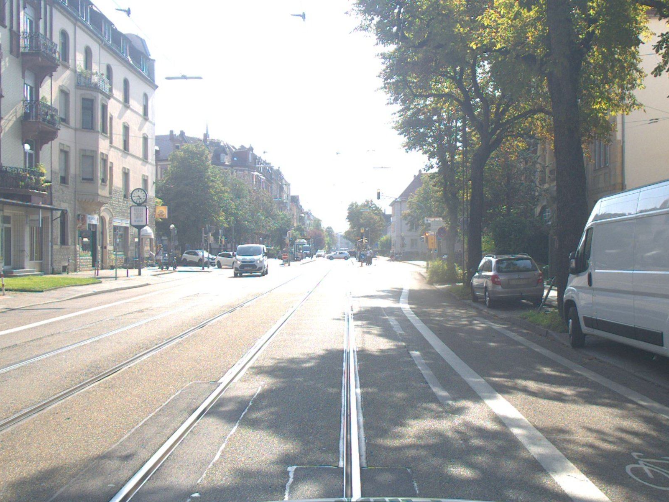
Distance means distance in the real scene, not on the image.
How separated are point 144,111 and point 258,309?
43.3 metres

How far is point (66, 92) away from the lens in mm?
41308

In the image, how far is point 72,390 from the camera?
25.2 ft

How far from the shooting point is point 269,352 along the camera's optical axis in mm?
10225

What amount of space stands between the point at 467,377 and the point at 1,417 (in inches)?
200

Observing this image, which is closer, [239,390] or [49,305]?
[239,390]

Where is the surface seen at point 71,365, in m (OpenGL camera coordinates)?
(-3.53, -1.47, -9.16)

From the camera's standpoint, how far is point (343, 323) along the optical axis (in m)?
14.3

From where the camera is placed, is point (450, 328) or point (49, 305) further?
point (49, 305)

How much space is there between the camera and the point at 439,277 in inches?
1392

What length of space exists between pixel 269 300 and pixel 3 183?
19.7 m

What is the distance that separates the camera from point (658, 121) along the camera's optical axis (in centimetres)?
3707

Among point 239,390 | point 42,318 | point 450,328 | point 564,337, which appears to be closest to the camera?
point 239,390

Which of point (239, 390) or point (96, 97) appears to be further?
point (96, 97)

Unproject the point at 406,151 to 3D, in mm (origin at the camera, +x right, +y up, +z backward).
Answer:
(4068, 5372, -38202)

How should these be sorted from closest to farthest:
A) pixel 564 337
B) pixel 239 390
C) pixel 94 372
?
pixel 239 390, pixel 94 372, pixel 564 337

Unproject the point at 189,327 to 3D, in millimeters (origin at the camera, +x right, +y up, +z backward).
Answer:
(-2943, -1477, -13814)

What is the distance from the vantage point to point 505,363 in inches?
373

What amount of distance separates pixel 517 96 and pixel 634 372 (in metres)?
12.8

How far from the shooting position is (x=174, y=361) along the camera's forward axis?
30.9 ft

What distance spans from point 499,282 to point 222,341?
33.8ft

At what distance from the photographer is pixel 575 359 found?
33.6 ft

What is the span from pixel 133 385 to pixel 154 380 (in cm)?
28
